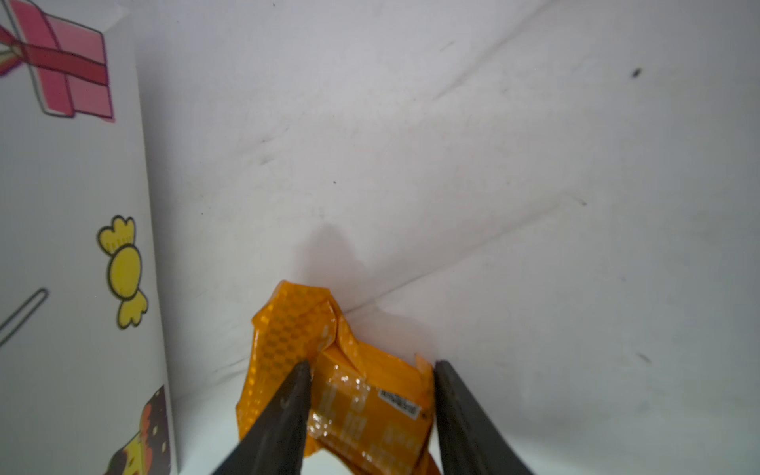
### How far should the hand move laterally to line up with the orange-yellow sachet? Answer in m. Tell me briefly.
The left/right gap between the gripper fingers and the orange-yellow sachet measures 0.002 m right.

